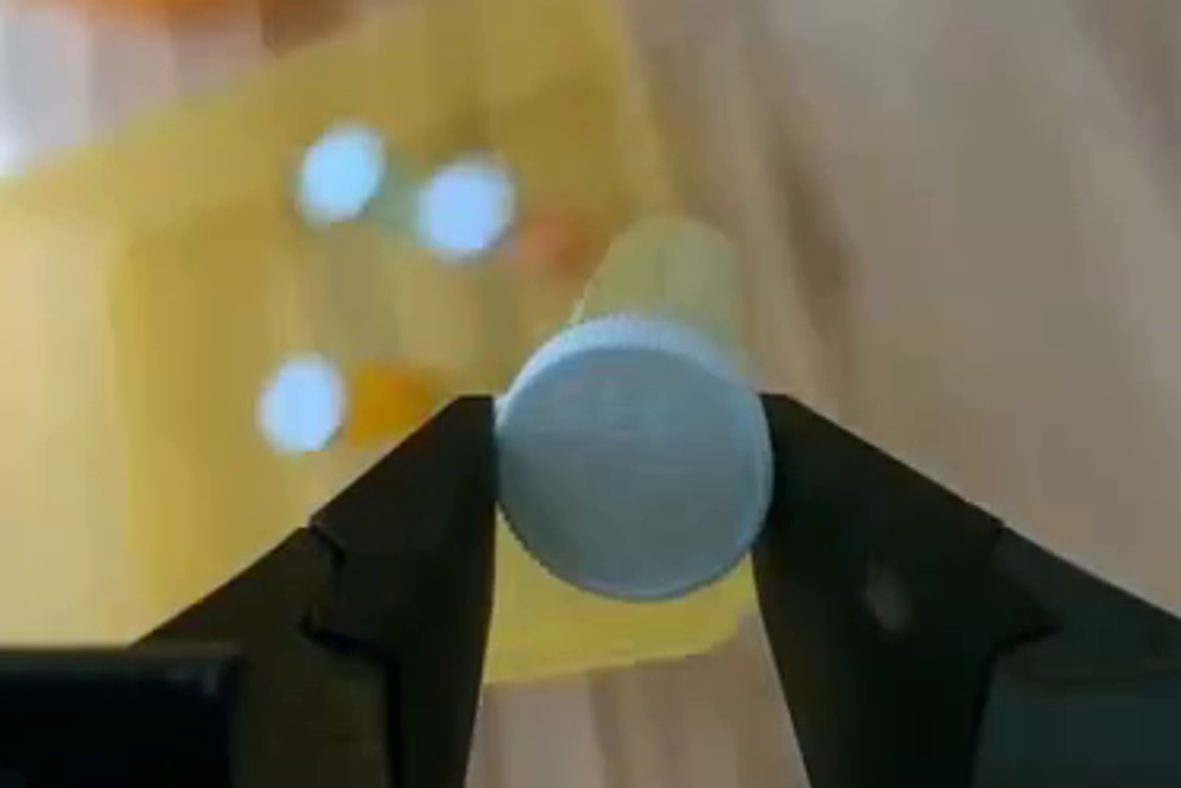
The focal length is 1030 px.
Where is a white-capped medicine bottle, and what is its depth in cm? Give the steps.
Location: (630, 452)
Opposite edges: (497, 441), (756, 392)
Size in pixels = √((756 − 497)² + (441 − 392)²) = 264 px
Physical size ≈ 2.4 cm
Distance from the camera = focal length × physical size / size in pixels = 1030 × 2.4 / 264 = 9.4 cm
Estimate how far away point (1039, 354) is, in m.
0.288
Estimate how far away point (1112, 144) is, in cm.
28.8
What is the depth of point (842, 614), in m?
0.078
